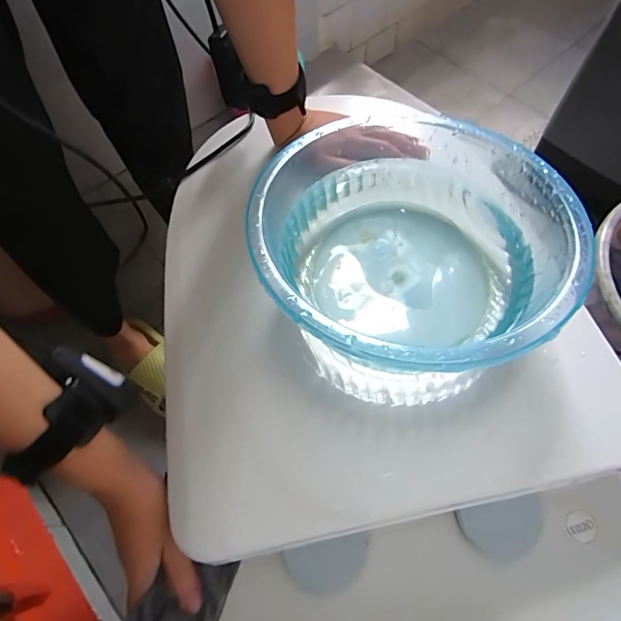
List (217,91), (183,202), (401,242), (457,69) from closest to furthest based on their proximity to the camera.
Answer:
(401,242) < (183,202) < (217,91) < (457,69)

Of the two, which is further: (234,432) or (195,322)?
(195,322)

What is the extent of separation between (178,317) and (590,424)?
1.086ft

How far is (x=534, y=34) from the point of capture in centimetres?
156.7

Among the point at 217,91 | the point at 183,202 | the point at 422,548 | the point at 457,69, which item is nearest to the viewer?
the point at 422,548

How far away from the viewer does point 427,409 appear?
0.322 m

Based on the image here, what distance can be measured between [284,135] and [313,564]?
0.386 metres

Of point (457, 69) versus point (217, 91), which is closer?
point (217, 91)

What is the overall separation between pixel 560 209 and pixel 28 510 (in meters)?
0.590

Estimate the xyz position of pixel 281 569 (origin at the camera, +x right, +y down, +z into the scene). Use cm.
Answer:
(-2.2, 19.7, 32.8)

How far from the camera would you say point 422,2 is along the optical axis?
145.3cm

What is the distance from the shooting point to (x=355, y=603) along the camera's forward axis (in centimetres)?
33.1

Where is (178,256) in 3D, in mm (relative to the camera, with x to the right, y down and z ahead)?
(-124, -50, 406)

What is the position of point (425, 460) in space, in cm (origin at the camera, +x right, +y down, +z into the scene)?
(8.1, 10.5, 30.2)

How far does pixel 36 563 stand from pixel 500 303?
1.680 ft

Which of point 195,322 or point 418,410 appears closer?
point 418,410

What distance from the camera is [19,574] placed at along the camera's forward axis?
420 mm

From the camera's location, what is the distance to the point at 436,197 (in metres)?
0.397

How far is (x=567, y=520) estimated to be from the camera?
33.5 cm

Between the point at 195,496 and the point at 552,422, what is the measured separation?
260mm

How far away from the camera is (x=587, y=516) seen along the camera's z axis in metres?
0.334

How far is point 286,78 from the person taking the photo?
37.6cm

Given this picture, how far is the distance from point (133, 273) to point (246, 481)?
655 mm
